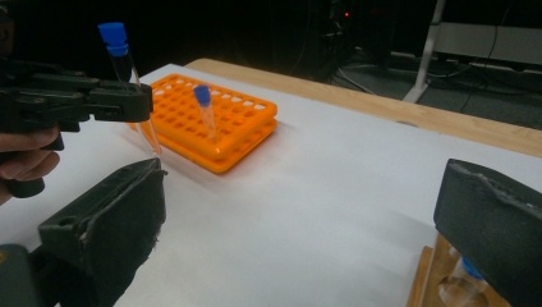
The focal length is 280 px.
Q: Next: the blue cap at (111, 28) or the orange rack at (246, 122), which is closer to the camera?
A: The blue cap, by the look of it.
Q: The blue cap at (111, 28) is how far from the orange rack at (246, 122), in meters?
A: Just about 0.193 meters.
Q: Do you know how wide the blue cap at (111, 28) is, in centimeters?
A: It measures about 1.5 centimeters.
